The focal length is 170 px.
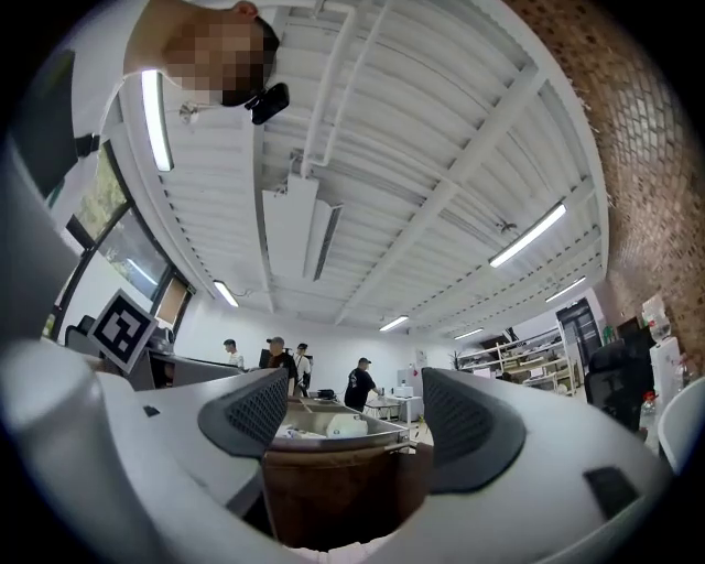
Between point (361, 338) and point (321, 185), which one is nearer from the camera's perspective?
point (321, 185)

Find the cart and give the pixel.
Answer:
(337, 489)

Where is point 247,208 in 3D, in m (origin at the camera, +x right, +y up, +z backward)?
(-1.196, 0.836, -1.552)

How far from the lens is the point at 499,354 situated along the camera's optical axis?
368.0 centimetres

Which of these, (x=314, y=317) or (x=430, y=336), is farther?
(x=430, y=336)

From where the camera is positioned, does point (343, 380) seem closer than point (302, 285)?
No

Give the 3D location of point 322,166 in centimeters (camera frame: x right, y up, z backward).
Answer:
(-32.1, 112.0, -137.5)

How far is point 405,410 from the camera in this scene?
334.3cm

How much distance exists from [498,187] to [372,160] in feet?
4.632

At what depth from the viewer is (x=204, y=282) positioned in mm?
2940

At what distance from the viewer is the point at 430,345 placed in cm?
528.4

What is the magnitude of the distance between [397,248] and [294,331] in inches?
142.13

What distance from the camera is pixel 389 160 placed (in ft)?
4.292

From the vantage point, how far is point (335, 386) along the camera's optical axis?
3.968 metres

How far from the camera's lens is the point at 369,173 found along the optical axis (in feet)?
4.679

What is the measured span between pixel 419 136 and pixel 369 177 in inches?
23.48

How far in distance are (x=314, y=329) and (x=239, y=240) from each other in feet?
10.255

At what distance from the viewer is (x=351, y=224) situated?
6.476ft
